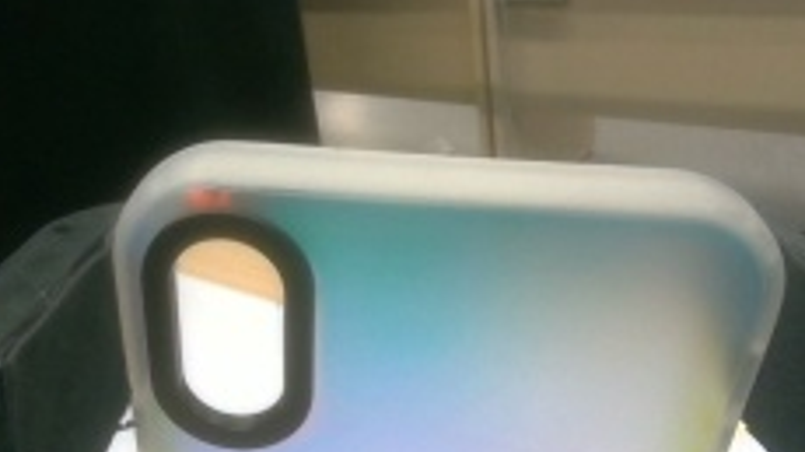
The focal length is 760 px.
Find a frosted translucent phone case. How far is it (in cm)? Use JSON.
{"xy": [540, 306], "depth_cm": 7.7}
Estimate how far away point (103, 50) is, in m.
1.490
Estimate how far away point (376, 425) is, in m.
0.084
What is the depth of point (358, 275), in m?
0.077
